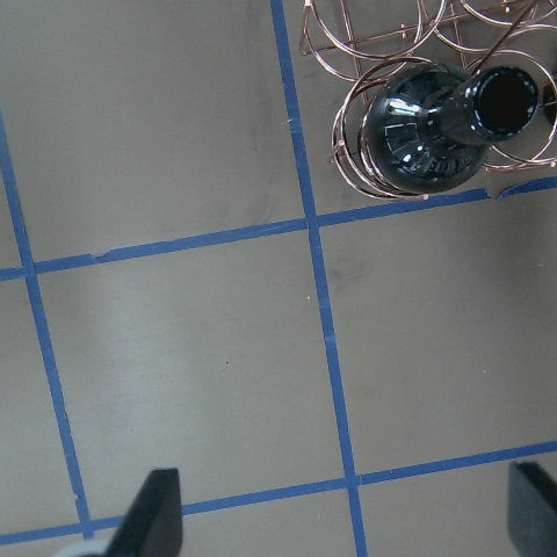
Image vertical correction to aim the gripper at the bottle at column 433, row 122 = up
fingertips to the bottle at column 433, row 122 along approach axis = 0.12 metres
the bottle at column 433, row 122 lateral position vs fingertips = right by 0.05 metres
